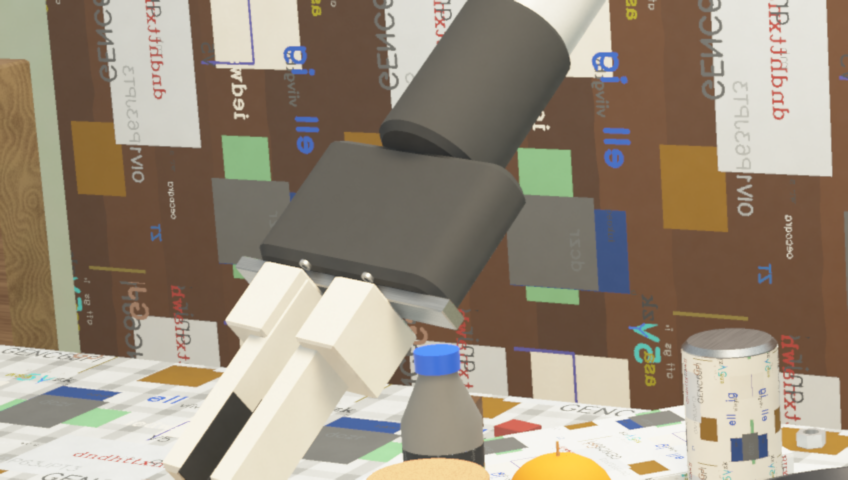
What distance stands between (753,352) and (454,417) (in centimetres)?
22.7

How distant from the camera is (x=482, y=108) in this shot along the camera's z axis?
974mm

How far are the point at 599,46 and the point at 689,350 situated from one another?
58.8 cm

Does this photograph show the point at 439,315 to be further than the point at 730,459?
No

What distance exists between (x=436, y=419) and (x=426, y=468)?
0.191 meters

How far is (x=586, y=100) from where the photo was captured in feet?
7.596

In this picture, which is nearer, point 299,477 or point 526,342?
point 299,477

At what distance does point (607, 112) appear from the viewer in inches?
90.81

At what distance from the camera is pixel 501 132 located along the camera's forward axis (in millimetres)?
978

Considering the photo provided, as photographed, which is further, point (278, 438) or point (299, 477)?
point (299, 477)

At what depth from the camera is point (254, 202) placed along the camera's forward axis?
8.324 ft

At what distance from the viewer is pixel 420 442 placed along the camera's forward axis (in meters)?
1.658

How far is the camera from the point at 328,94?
8.079ft

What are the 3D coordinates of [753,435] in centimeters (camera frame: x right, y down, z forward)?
(22.5, 13.3, 175.8)

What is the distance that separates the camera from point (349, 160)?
0.995 m

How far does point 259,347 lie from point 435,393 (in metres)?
0.712

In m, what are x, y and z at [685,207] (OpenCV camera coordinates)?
(0.232, -0.029, 2.286)
